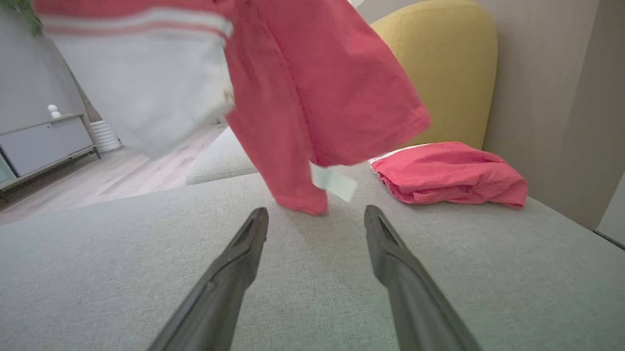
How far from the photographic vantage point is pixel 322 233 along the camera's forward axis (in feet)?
0.940

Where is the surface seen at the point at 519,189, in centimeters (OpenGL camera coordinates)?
(26.4, 0.6, -30.0)

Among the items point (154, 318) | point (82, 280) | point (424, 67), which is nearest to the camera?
point (154, 318)

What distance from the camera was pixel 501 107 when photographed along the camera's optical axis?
0.627 meters

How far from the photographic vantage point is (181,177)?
166.4cm

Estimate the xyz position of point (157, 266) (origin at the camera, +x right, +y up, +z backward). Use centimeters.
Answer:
(-17.2, -8.0, -26.4)

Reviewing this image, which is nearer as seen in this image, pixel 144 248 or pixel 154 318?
pixel 154 318

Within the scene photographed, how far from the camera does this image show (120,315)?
21.8 centimetres

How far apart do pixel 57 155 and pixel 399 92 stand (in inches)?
118.73

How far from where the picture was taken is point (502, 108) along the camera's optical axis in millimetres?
625

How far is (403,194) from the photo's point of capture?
327mm

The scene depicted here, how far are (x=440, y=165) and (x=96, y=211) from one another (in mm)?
582

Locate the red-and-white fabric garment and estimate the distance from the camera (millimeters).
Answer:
(317, 87), 228 millimeters

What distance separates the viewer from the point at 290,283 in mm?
230

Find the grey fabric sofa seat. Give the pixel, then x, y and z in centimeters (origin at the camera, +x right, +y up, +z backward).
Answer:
[293,292], at (-1.8, -9.0, -22.3)

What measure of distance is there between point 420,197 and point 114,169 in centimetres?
264.3

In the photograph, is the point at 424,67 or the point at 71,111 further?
the point at 71,111

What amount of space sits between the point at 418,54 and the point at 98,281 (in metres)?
0.713

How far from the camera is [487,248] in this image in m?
0.244
